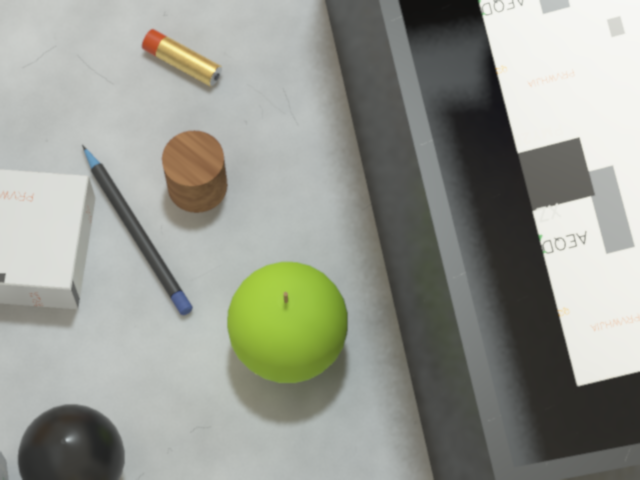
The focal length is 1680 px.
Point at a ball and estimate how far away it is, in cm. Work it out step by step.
Pixel: (71, 446)
Endpoints: (20, 442), (122, 442)
Apparent size = 122 - 20 = 102 px
Actual size ~ 5.3 cm
Distance = focal length * actual size / apparent size = 1680 * 5.3 / 102 = 87.3 cm
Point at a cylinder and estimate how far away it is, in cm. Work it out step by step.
Pixel: (195, 171)
Endpoints: (187, 131), (203, 211)
Apparent size = sqrt((203 - 187)**2 + (211 - 131)**2) = 82 px
Actual size ~ 4.9 cm
Distance = focal length * actual size / apparent size = 1680 * 4.9 / 82 = 100.4 cm
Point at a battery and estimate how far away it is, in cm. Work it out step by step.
Pixel: (181, 57)
Endpoints: (144, 37), (218, 77)
Apparent size = sqrt((218 - 144)**2 + (77 - 37)**2) = 84 px
Actual size ~ 5.2 cm
Distance = focal length * actual size / apparent size = 1680 * 5.2 / 84 = 104.0 cm
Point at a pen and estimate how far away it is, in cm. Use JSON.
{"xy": [139, 234], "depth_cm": 97.3}
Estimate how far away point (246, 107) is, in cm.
101.6
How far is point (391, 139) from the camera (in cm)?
83.6
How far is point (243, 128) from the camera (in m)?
1.01
